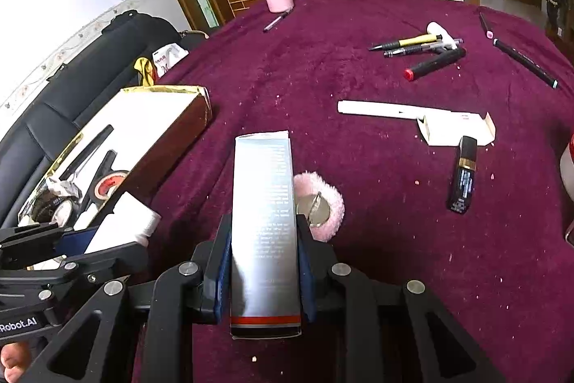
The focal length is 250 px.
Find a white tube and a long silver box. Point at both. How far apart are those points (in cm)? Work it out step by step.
White tube: pixel (387, 110), depth ≈ 23.2 cm
Long silver box: pixel (263, 221), depth ≈ 10.1 cm
Offset across the image ≈ 14.9 cm
Depth offset = 23.2 - 10.1 = 13.1 cm
Total distance = √(offset across the image² + depth offset²) = √(14.9² + 13.1²) = 19.8 cm
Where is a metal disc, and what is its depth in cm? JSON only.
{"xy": [320, 205], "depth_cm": 16.9}
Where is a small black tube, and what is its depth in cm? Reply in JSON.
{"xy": [463, 174], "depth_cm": 14.9}
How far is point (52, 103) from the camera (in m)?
0.847
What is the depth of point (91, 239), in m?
0.136
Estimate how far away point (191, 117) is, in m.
0.285
